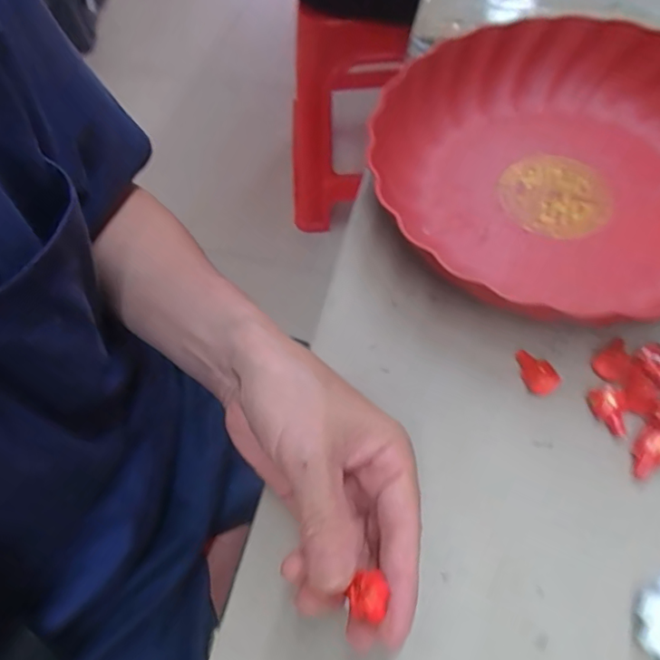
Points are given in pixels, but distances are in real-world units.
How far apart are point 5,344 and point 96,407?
92 millimetres

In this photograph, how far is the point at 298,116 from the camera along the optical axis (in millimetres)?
1097

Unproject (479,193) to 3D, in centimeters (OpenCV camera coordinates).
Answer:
(10.2, -9.3, 36.5)

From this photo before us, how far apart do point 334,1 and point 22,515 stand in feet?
2.709

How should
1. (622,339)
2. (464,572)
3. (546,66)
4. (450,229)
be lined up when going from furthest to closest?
(546,66) > (450,229) > (622,339) > (464,572)

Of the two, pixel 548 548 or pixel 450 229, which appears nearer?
pixel 548 548

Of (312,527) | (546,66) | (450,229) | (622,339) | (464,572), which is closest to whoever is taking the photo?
(312,527)

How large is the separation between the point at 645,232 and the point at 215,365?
0.281 m

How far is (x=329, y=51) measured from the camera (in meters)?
0.932

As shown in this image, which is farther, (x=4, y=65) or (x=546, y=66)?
(x=546, y=66)

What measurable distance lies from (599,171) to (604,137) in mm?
33

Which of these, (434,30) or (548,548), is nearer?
(548,548)

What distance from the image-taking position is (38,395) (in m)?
0.257

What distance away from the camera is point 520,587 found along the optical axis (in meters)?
0.249

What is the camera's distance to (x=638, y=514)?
262 millimetres

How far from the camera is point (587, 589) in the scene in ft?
0.812

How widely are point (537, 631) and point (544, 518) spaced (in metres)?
0.051

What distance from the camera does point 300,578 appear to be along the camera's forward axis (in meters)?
0.211

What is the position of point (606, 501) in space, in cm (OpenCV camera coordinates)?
(13.8, 8.6, 26.7)

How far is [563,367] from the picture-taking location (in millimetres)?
301

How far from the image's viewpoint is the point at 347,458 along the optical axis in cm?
22.3

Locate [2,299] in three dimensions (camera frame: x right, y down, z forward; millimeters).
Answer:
(-136, -13, 221)

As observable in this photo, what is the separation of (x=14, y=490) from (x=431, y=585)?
20.3 cm
